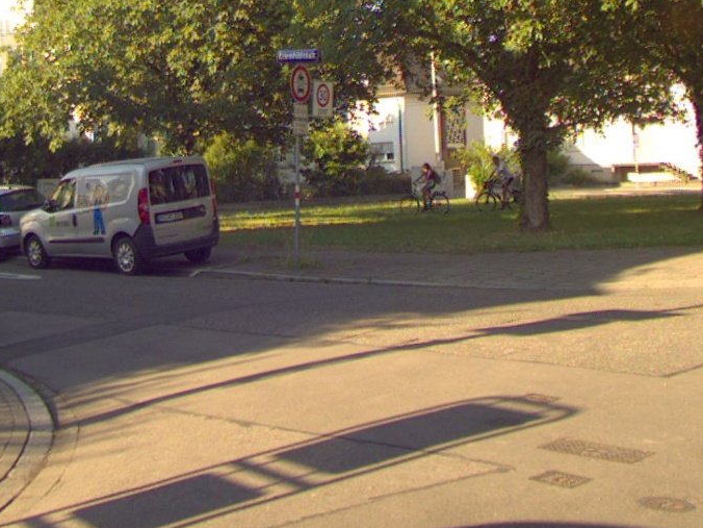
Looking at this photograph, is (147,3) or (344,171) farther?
(344,171)

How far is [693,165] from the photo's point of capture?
221 feet

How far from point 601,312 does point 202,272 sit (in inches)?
268

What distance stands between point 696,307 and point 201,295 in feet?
16.4

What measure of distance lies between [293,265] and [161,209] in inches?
94.7

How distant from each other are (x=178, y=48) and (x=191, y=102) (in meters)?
4.53

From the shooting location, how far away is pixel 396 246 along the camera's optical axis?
18.3 meters

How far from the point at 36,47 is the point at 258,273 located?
1398 cm

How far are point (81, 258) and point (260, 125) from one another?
32.3ft

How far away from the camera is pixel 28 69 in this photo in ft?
76.1

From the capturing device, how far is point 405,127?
261ft

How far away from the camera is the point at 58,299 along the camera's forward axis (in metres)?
12.0

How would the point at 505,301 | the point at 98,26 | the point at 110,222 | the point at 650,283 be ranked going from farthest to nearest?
the point at 98,26 → the point at 110,222 → the point at 650,283 → the point at 505,301

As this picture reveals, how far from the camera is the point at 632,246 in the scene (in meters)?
17.8

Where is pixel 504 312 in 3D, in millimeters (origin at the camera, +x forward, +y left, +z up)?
(10784, -1430, -434)

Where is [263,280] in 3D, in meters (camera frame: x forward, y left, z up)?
(14.30, 1.22, -0.23)

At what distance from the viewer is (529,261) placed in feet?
52.5

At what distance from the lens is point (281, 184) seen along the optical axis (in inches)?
1759

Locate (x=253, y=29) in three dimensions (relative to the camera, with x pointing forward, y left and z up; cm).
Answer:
(2389, 225, 522)

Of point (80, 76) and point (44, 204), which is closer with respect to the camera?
point (44, 204)

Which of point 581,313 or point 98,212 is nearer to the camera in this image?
point 581,313

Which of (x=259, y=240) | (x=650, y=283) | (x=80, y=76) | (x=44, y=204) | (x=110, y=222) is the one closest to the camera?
(x=650, y=283)

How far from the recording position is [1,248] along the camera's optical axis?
20.3 metres
